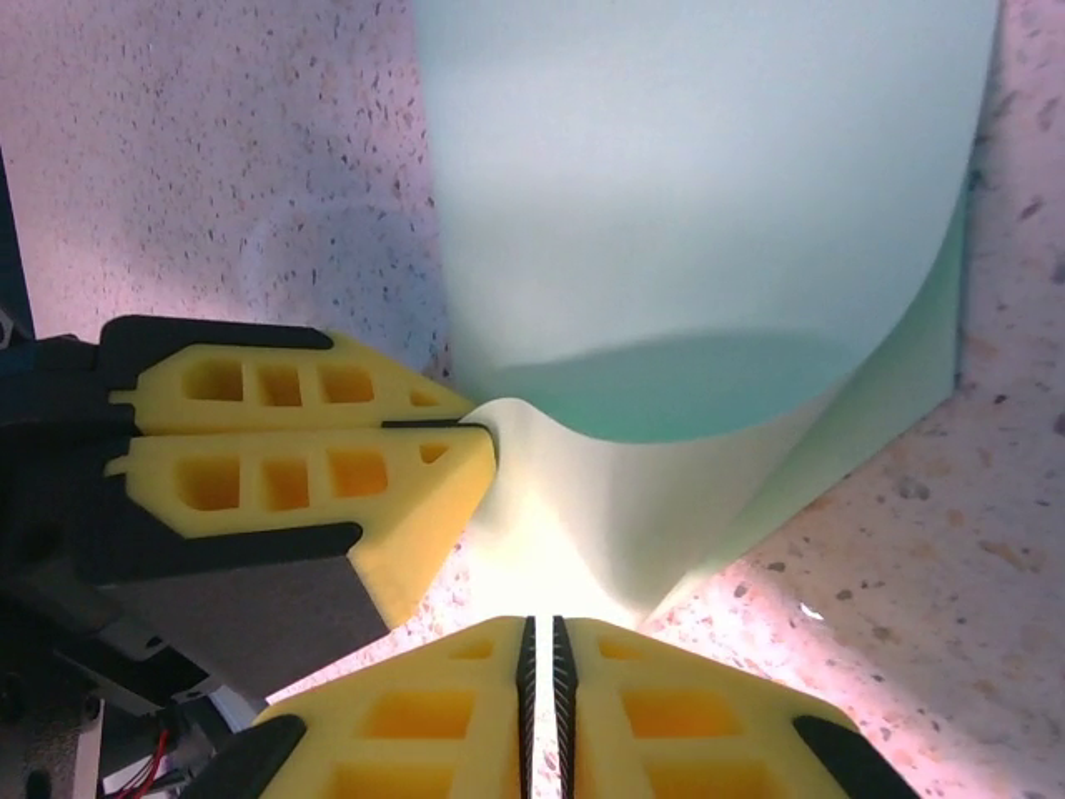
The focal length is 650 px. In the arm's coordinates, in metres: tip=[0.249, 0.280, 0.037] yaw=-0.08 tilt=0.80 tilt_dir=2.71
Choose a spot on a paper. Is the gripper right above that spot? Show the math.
Paper: at (698, 217)
Spot straight below the gripper: (657, 580)
Gap right in the image ≈ 0.005 m
Gap up in the image ≈ 0.060 m
Image right, in the arm's axes = (cos(yaw), sin(yaw)) = (cos(-0.08), sin(-0.08)) = (0.997, -0.080)
Image up, in the arm's axes = (-sin(yaw), cos(yaw)) = (0.080, 0.997)
Move = gap right × image right + gap up × image up = 0.005 × (0.997, -0.080) + 0.060 × (0.080, 0.997) = (0.010, 0.059) m
New position = tip + move = (0.249, 0.280) + (0.010, 0.059) = (0.259, 0.339) m
Distance to move = √(0.010² + 0.059²) = 0.060 m
Lined up (within 0.02 m)? 0.060 ≥ 0.02, so no
